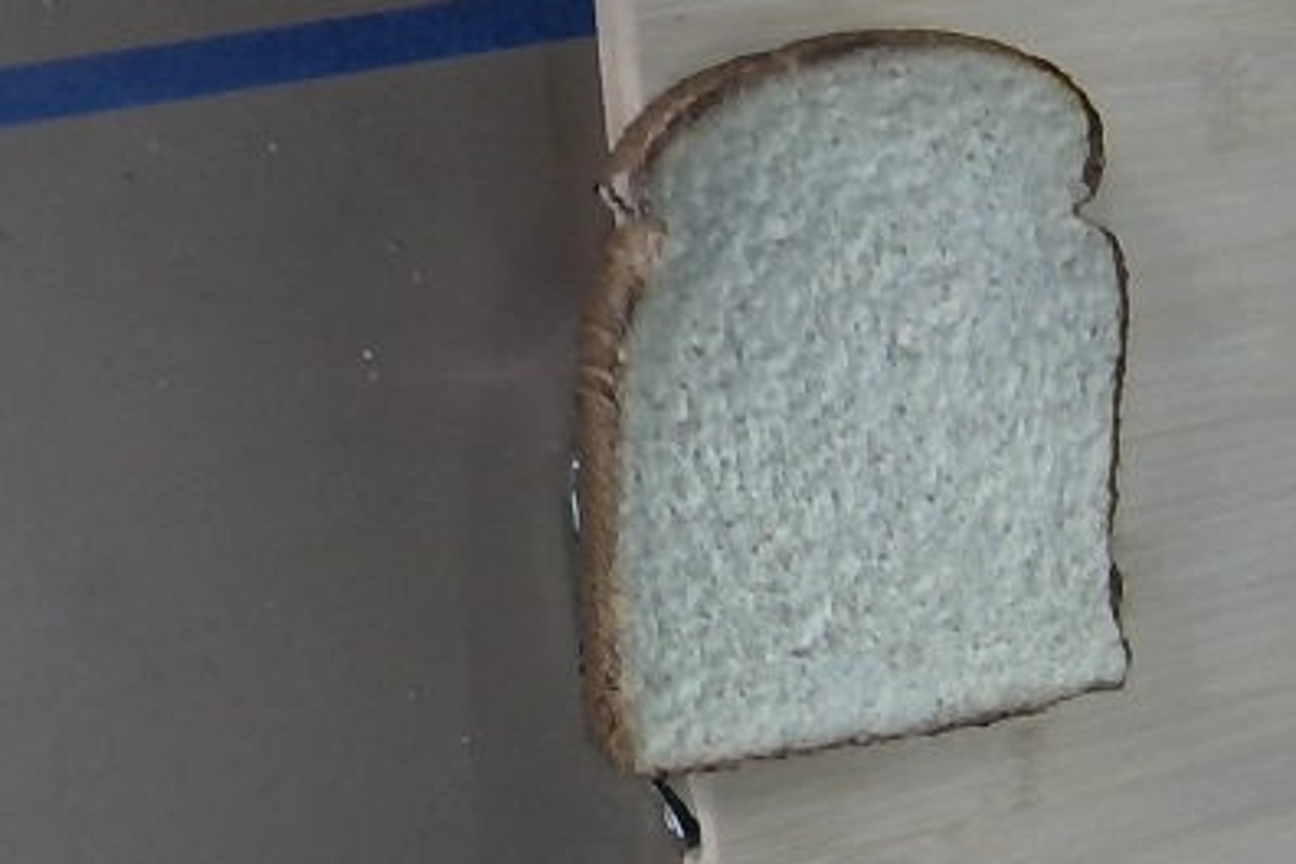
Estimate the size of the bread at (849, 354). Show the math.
True span ≈ 13.5 cm
Edge pixels: (847, 34), (853, 741)
Span in pixels = √((853 − 847)² + (741 − 34)²) = 707 px
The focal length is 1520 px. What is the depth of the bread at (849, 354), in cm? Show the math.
Depth = focal length × true span / span in pixels = 1520 × 13.5 / 707 = 29.0 cm
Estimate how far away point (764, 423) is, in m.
0.287
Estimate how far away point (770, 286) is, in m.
0.281
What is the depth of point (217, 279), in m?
0.278
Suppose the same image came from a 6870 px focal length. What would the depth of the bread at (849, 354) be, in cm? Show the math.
Depth = focal length × true span / span in pixels = 6870 × 13.5 / 707 = 131.2 cm
